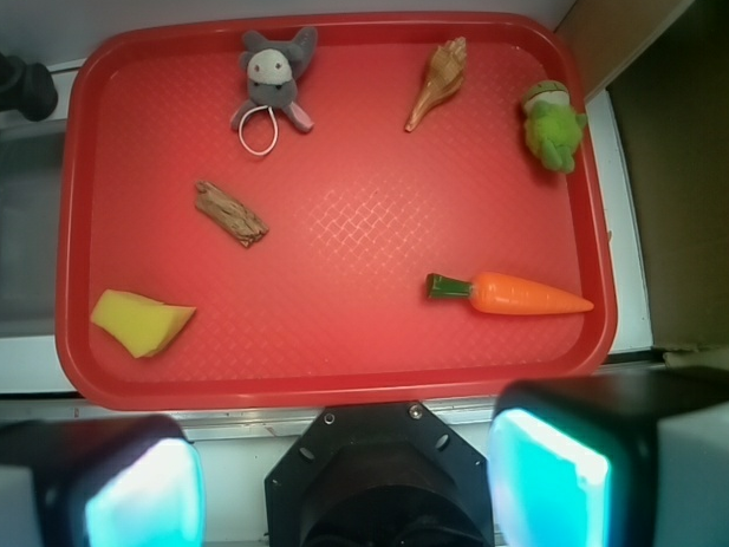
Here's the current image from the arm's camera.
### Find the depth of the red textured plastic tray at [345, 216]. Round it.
30 cm from the camera.

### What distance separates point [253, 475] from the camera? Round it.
Roughly 29 cm.

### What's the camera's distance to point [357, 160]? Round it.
It's about 31 cm away.

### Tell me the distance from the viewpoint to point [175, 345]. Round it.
Maybe 29 cm.

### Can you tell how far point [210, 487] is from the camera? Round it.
The camera is 28 cm from point [210, 487].

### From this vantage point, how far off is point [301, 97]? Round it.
It's roughly 31 cm from the lens.

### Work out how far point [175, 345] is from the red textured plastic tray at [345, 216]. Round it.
The distance is about 16 cm.

